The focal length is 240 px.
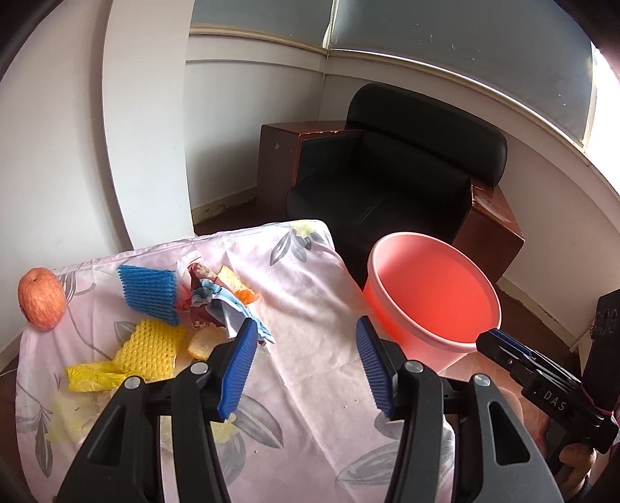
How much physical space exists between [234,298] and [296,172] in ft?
2.18

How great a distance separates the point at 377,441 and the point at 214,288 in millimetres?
203

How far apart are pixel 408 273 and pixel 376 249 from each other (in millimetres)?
133

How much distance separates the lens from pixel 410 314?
0.44 meters

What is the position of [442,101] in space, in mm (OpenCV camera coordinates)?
(662, -790, 832)

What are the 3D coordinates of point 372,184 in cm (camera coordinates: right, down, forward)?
(26.2, -31.5, 90.3)

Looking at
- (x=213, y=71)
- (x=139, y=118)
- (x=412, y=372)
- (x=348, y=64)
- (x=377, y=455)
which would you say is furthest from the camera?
(x=348, y=64)

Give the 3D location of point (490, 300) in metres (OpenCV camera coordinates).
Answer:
(0.286, 0.059, 0.291)

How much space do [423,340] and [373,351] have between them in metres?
0.17

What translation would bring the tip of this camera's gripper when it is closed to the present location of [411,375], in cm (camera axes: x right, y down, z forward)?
(3.6, 0.4, -6.0)

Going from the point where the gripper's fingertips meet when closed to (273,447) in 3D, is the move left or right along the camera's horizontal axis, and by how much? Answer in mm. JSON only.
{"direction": "left", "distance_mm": 29}

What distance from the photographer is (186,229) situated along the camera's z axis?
87.1 cm

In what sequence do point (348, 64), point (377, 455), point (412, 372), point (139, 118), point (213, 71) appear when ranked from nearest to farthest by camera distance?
1. point (412, 372)
2. point (377, 455)
3. point (139, 118)
4. point (213, 71)
5. point (348, 64)

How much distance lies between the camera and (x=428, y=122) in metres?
0.83

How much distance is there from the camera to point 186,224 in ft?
2.82

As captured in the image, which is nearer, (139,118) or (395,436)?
(395,436)

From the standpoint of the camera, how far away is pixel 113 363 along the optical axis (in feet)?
0.47

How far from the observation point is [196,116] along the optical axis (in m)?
0.81

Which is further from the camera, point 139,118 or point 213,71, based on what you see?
point 213,71

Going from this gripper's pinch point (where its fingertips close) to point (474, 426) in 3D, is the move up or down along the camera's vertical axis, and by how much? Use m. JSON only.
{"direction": "down", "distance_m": 0.016}

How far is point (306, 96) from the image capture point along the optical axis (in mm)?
1204

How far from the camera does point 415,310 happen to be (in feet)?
1.42

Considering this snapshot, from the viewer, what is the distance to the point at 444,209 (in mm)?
862

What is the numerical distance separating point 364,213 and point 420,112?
0.64 meters

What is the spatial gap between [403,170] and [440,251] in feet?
2.28

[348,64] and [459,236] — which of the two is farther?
[348,64]

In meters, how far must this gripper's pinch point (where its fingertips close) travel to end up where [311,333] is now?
0.13
